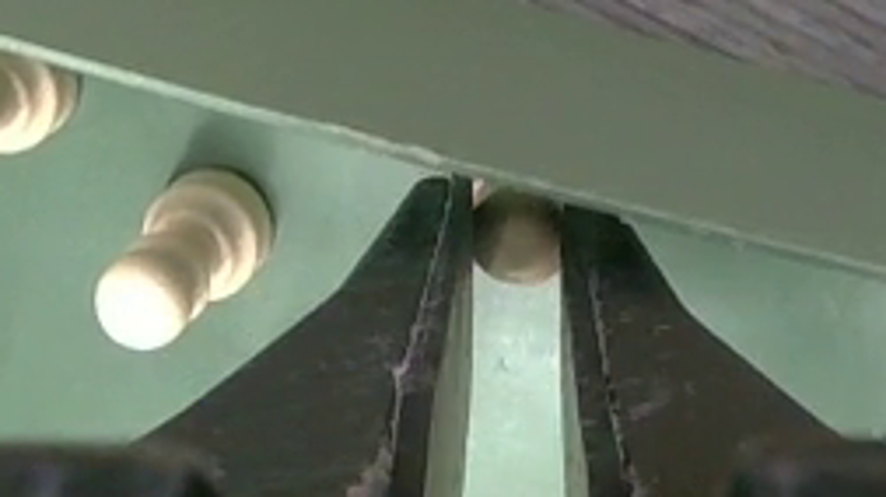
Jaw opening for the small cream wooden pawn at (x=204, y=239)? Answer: 13 mm
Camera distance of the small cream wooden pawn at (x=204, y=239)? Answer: 164 mm
